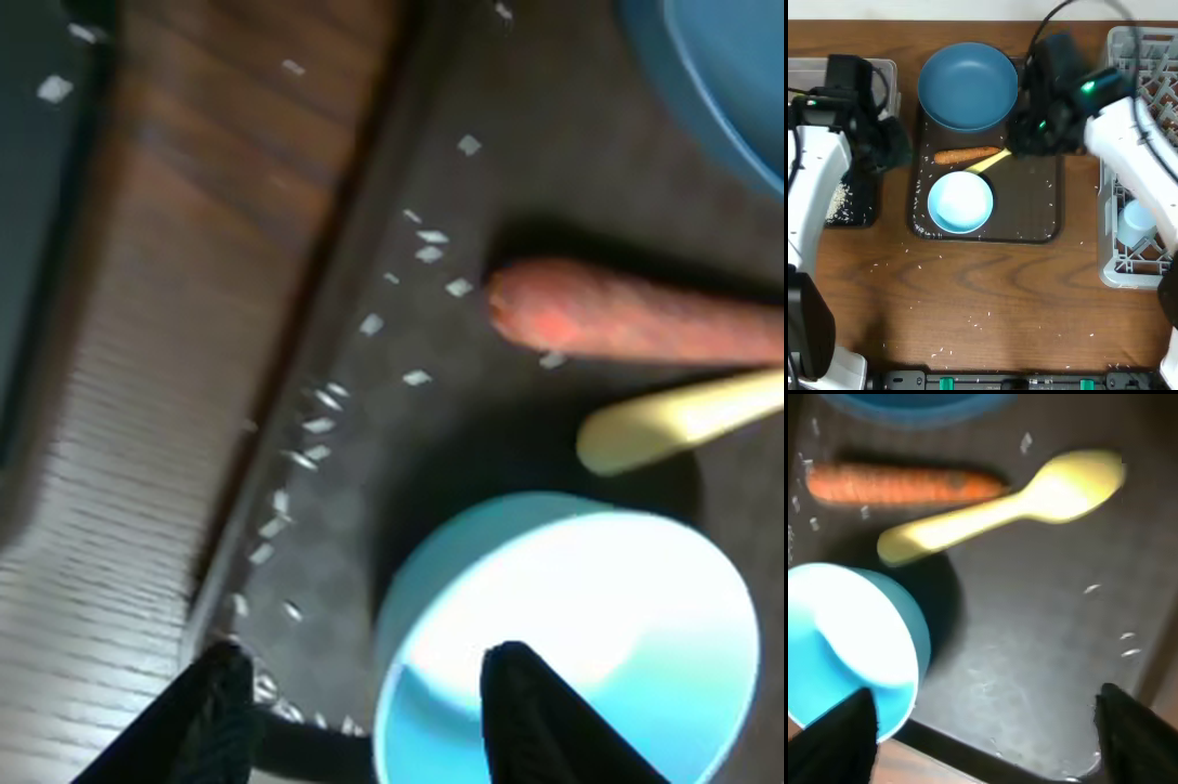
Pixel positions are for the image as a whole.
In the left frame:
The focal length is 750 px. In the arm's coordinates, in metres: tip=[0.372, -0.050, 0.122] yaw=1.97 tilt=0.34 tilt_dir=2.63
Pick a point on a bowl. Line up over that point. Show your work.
Bowl: pixel (586, 623)
Going straight down, the gripper lands at: (237, 423)
Gap right in the image ≈ 0.117 m
Gap up in the image ≈ -0.075 m
Image right, in the arm's axes = (cos(yaw), sin(yaw)) = (cos(1.97), sin(1.97)) = (-0.389, 0.921)
Image up, in the arm's axes = (-sin(yaw), cos(yaw)) = (-0.921, -0.389)
Move = gap right · image right + gap up · image up = 0.117 · (-0.389, 0.921) + (-0.075) · (-0.921, -0.389) = (0.024, 0.137) m
Goal = tip + move = (0.372, -0.050) + (0.024, 0.137) = (0.396, 0.087) m
Length of the move = √(0.024² + 0.137²) = 0.139 m
Lined up already (within 0.02 m)? 0.139 ≥ 0.02, so no
